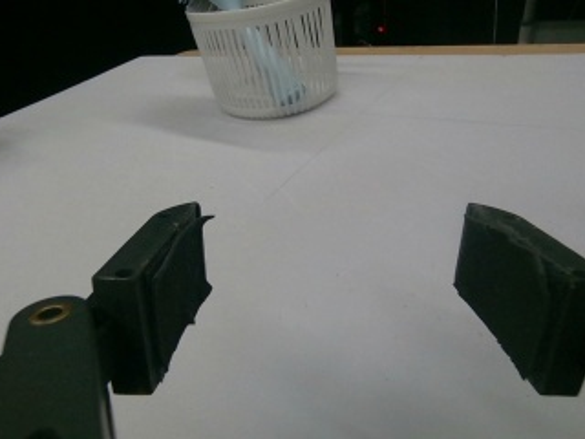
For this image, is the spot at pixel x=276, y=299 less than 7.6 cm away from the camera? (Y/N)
N
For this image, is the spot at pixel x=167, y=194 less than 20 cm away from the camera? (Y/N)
N
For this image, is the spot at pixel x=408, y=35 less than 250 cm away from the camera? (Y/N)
Y
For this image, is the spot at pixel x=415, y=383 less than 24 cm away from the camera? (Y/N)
Y
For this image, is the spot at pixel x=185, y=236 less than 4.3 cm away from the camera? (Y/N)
N
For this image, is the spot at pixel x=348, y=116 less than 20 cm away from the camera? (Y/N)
N
